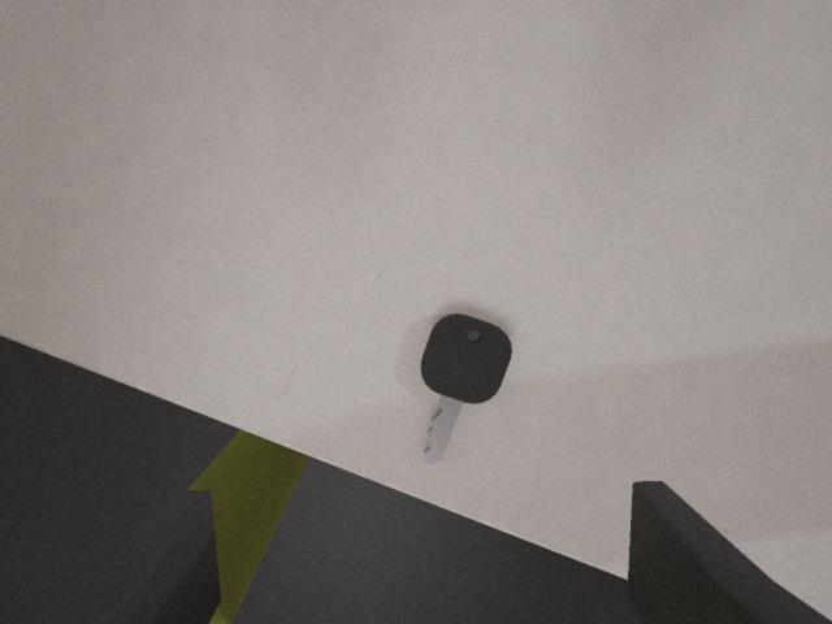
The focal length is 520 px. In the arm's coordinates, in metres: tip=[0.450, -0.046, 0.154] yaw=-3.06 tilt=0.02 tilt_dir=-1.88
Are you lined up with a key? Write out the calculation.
Key: pixel (460, 372)
Spot straight below the gripper: (418, 408)
Gap right in the image ≈ 0.014 m
Gap up in the image ≈ 0.013 m
Image right, in the arm's axes = (cos(yaw), sin(yaw)) = (cos(-3.06), sin(-3.06)) = (-0.997, -0.082)
Image up, in the arm's axes = (-sin(yaw), cos(yaw)) = (0.082, -0.997)
Move = gap right × image right + gap up × image up = 0.014 × (-0.997, -0.082) + 0.013 × (0.082, -0.997) = (-0.013, -0.014) m
Target = tip + move = (0.450, -0.046) + (-0.013, -0.014) = (0.437, -0.060) m
Distance to move = √((-0.013)² + (-0.014)²) = 0.019 m
Lined up (within 0.02 m)? 0.019 < 0.02, so yes
